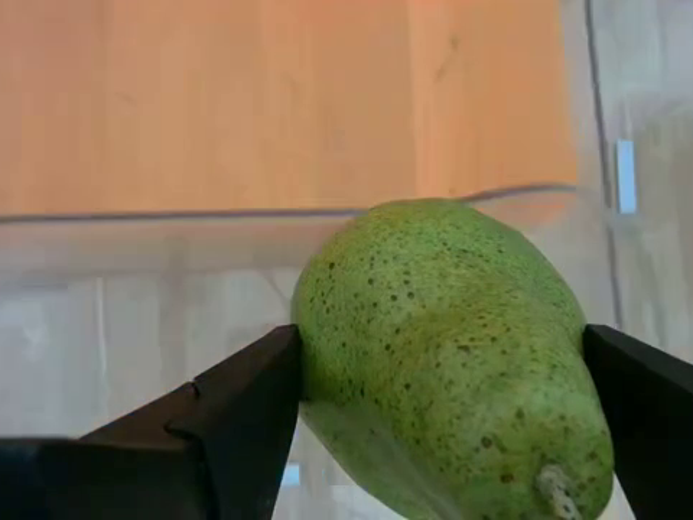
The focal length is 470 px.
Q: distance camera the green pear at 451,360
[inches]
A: 3.0 inches
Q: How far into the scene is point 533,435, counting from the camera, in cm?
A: 6.8 centimeters
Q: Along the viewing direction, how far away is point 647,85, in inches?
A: 9.4 inches
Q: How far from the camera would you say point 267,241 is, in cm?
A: 21.7 centimeters
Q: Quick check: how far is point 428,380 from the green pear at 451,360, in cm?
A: 0.5 centimeters
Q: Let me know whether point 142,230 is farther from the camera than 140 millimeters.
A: yep
